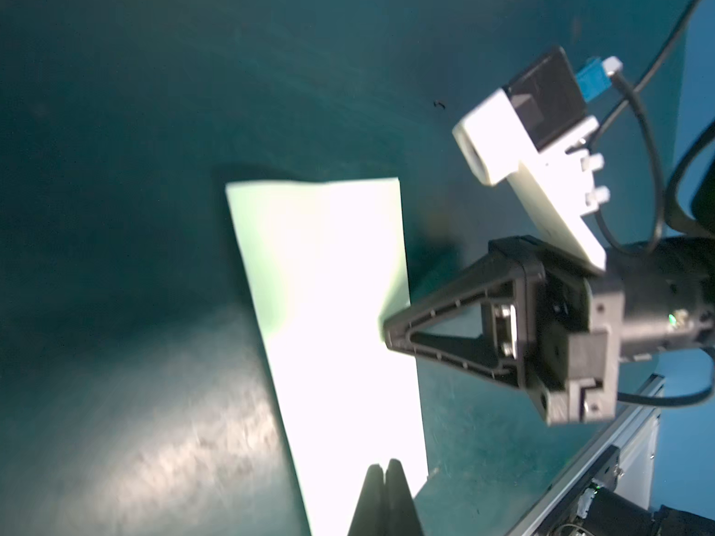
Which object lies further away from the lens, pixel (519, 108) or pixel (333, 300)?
pixel (333, 300)
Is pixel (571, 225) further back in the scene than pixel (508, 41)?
no
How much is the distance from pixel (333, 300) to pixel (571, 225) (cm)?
11.8
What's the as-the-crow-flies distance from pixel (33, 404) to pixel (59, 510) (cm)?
4.1
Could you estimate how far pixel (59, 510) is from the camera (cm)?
12.1
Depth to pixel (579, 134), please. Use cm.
12.4
